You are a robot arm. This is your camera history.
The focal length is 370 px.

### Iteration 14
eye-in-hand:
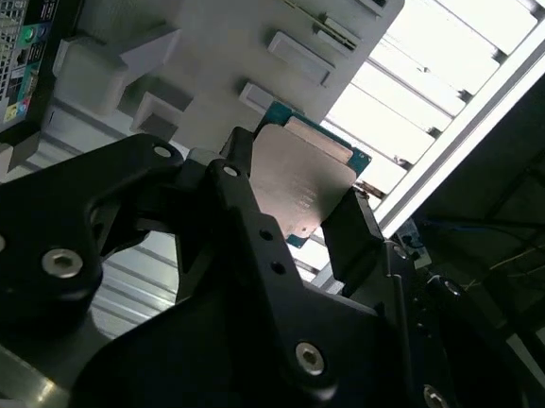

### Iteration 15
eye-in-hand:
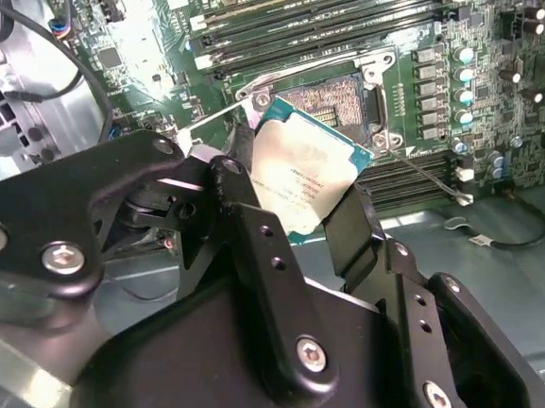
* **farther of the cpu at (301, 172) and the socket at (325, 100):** socket
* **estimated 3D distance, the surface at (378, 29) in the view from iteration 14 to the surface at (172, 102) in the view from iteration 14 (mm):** 175
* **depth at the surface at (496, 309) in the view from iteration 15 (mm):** 205
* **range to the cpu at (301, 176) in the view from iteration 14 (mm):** 144
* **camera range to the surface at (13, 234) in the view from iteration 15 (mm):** 61
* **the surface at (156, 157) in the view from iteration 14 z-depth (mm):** 99
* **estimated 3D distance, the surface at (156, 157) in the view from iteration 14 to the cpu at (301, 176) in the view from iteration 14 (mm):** 61
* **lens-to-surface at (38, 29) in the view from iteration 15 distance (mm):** 211
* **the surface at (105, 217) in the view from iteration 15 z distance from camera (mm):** 85
